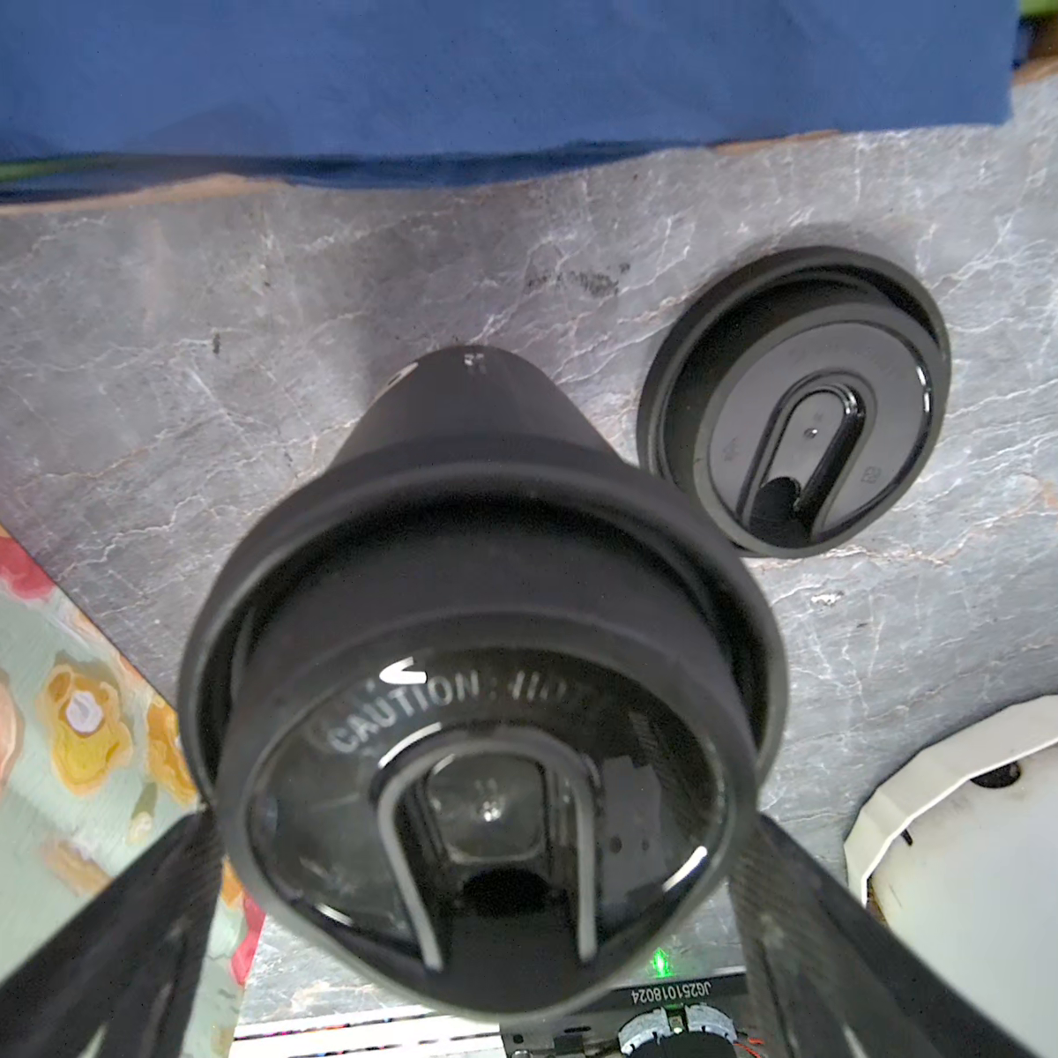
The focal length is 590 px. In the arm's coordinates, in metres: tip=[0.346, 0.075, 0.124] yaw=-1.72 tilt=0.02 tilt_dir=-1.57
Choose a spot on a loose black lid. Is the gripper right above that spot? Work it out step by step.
Loose black lid: at (795, 413)
Where the gripper would land: (458, 508)
Offset right in the picture ~ 0.095 m
Offset up in the picture ~ 0.035 m
Picture right, in the arm's axes = (cos(yaw), sin(yaw)) = (cos(-1.72), sin(-1.72)) = (-0.149, -0.989)
Picture up, in the arm's axes = (-sin(yaw), cos(yaw)) = (0.989, -0.149)
Move = offset right * picture right + offset up * picture up = 0.095 * (-0.149, -0.989) + 0.035 * (0.989, -0.149) = (0.020, -0.099) m
New position = tip + move = (0.346, 0.075) + (0.020, -0.099) = (0.366, -0.024) m
Distance to move = sqrt(0.020**2 + (-0.099)**2) = 0.101 m
Lined up (within 0.02 m)? 0.101 >= 0.02, so no
